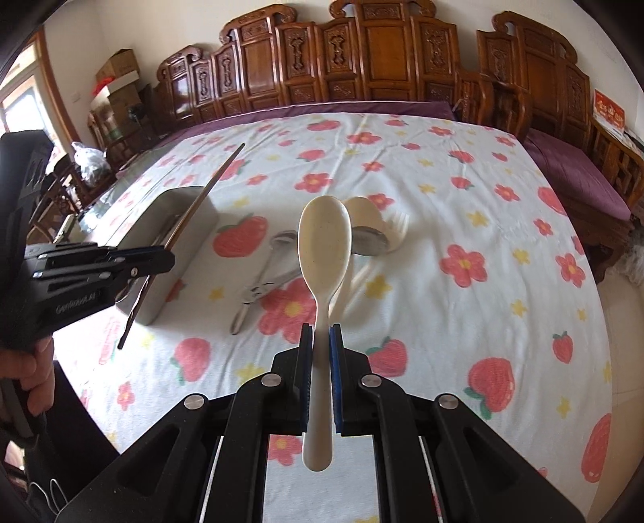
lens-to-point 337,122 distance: 52.2 centimetres.
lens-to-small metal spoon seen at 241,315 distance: 23.7 centimetres.
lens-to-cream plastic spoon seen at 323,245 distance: 14.4 centimetres.
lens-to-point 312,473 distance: 14.0 centimetres.
